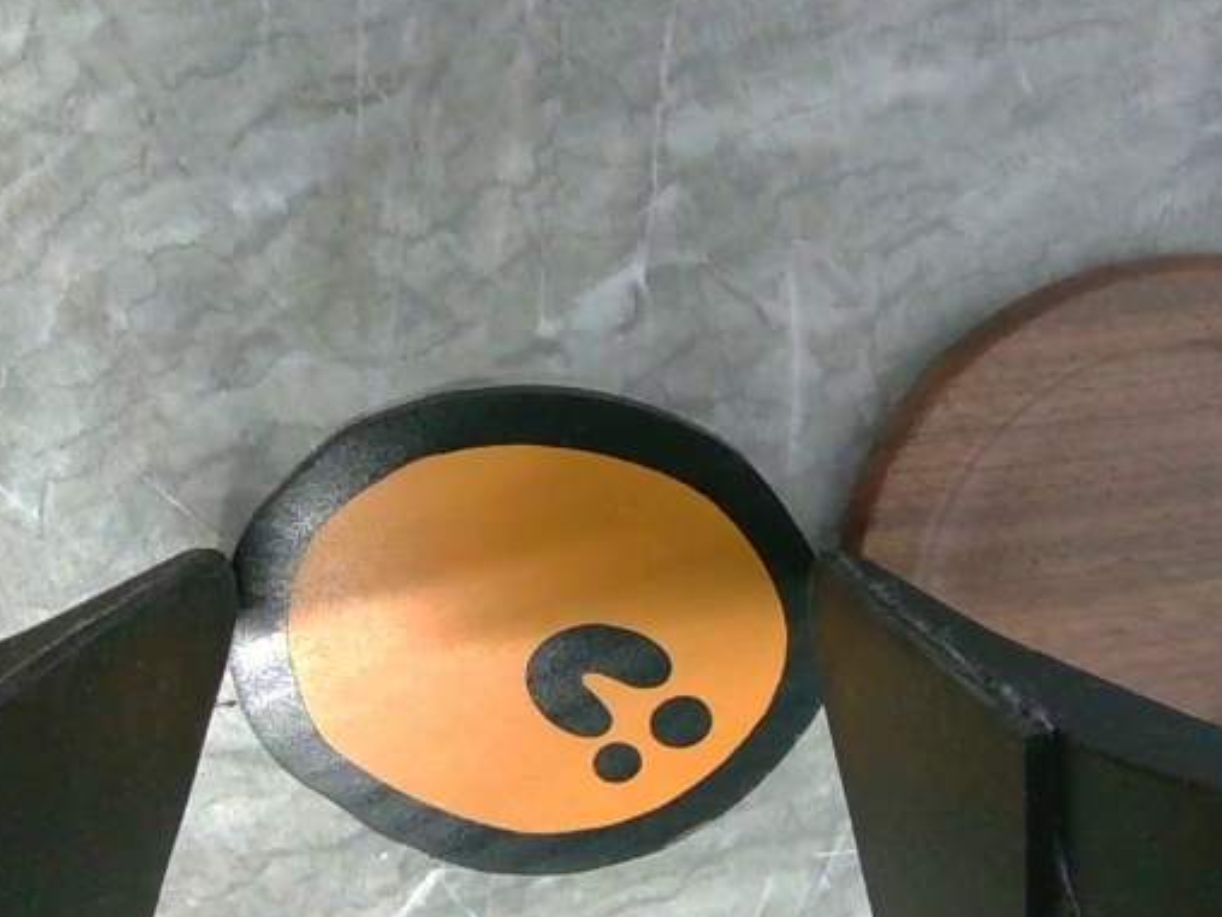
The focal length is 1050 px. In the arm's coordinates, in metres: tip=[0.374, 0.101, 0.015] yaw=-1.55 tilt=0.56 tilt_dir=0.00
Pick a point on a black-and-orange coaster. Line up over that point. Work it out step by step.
Black-and-orange coaster: pixel (535, 624)
Going straight down, the gripper lands at: (520, 557)
Gap right in the picture ≈ 0.002 m
Gap up in the picture ≈ -0.011 m
Picture right, in the arm's axes = (cos(yaw), sin(yaw)) = (cos(-1.55), sin(-1.55)) = (0.021, -1.000)
Picture up, in the arm's axes = (-sin(yaw), cos(yaw)) = (1.000, 0.021)
Move = gap right × picture right + gap up × picture up = 0.002 × (0.021, -1.000) + (-0.011) × (1.000, 0.021) = (-0.011, -0.002) m
Goal = tip + move = (0.374, 0.101) + (-0.011, -0.002) = (0.363, 0.099) m
Length of the move = √((-0.011)² + (-0.002)²) = 0.011 m
Lined up already (within 0.02 m)? 0.011 < 0.02, so yes
